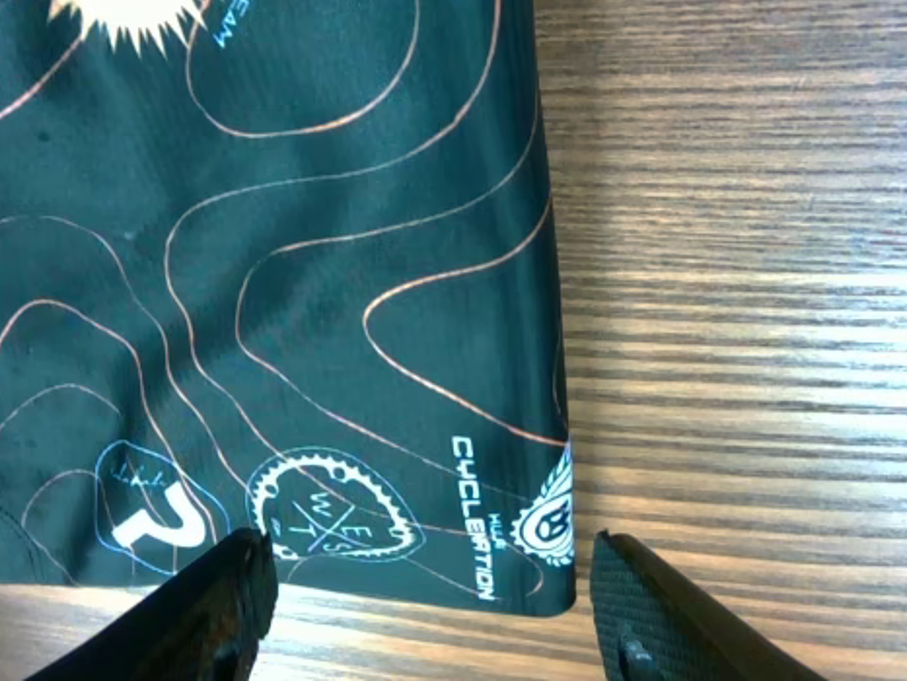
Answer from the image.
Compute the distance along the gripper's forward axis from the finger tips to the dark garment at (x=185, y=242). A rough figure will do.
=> The approach-axis offset between the TCP and the dark garment at (x=185, y=242) is 6 cm.
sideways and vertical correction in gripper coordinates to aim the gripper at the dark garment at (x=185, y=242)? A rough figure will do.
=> In gripper coordinates, pointing the fingers straight at the dark garment at (x=185, y=242) calls for a shift of 5 cm left and 3 cm up.
